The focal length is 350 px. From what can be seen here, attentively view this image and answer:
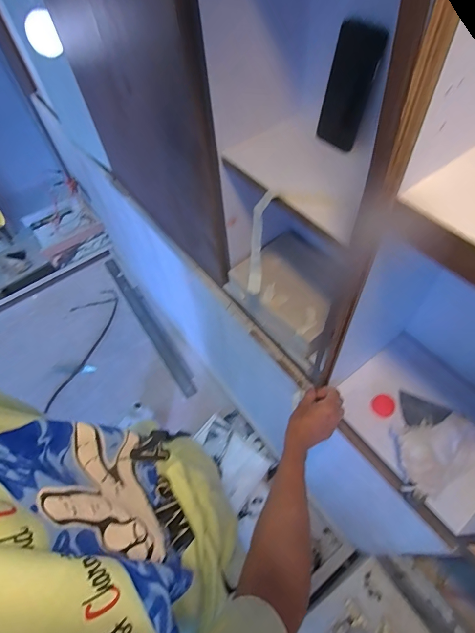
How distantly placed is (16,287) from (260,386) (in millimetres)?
1493

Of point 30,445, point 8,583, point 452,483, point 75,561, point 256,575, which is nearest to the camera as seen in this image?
point 8,583

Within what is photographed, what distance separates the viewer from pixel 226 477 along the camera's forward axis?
4.321ft

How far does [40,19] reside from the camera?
55.08 inches

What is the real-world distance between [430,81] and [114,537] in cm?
40.4

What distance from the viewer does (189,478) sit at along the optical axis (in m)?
0.451

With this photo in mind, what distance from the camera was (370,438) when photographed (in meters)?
0.671

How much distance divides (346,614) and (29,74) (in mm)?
2319

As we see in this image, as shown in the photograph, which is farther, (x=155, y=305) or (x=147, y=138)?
(x=155, y=305)

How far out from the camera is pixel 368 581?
97.3 centimetres

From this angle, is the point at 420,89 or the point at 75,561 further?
the point at 420,89

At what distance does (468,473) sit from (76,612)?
2.186 feet

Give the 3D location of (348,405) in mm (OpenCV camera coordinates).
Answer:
(224, 181, 712)

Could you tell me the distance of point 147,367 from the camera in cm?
162.7

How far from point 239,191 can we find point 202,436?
1.033m

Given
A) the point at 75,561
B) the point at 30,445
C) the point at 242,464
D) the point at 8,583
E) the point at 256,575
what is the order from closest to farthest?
the point at 8,583 → the point at 75,561 → the point at 30,445 → the point at 256,575 → the point at 242,464

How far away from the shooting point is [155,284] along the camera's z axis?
1.865 m

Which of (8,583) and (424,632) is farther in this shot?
(424,632)

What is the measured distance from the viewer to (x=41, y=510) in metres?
0.206

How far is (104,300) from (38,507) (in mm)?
1733

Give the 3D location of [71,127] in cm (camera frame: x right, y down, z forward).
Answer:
(-79.2, -90.1, 167.1)

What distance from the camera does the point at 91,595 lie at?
0.189 m

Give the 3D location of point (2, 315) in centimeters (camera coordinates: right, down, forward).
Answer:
(-122.0, -0.4, 182.2)
